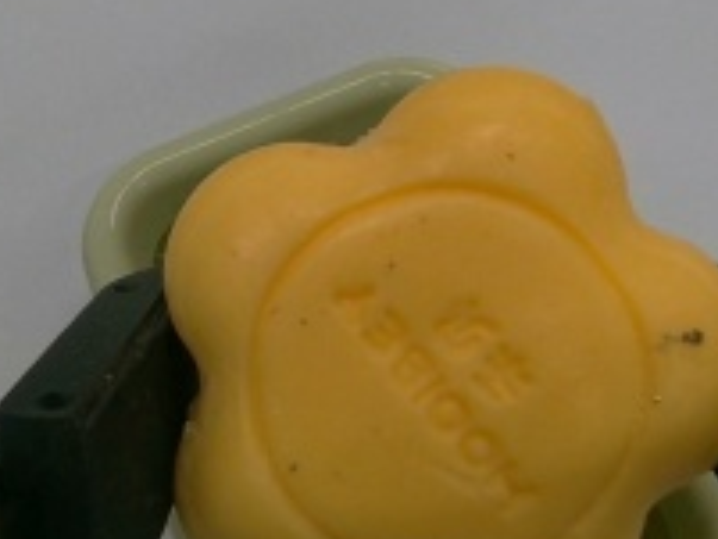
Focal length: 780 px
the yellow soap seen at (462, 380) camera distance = 70 millimeters
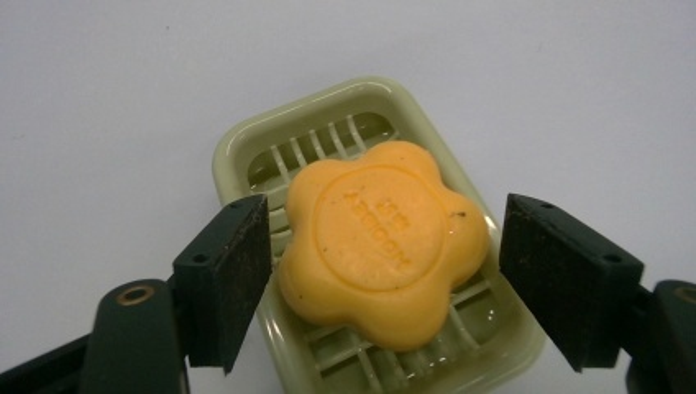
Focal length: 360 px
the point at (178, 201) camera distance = 167 millimeters
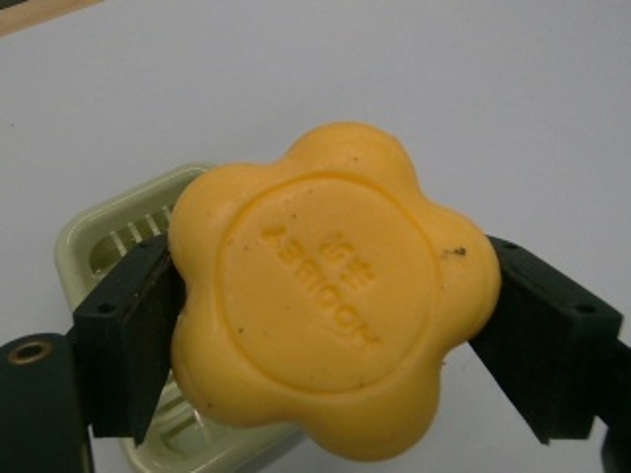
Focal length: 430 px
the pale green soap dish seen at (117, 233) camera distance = 189 millimeters
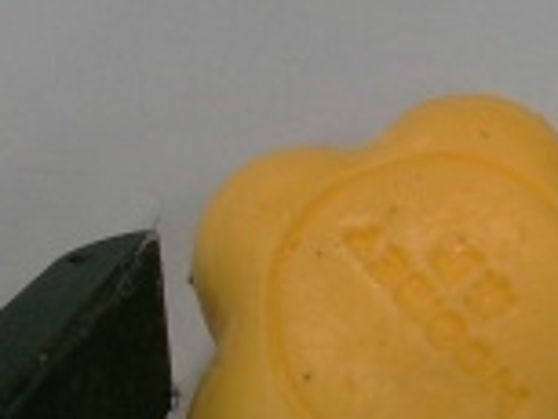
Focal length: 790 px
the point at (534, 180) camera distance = 92 millimeters
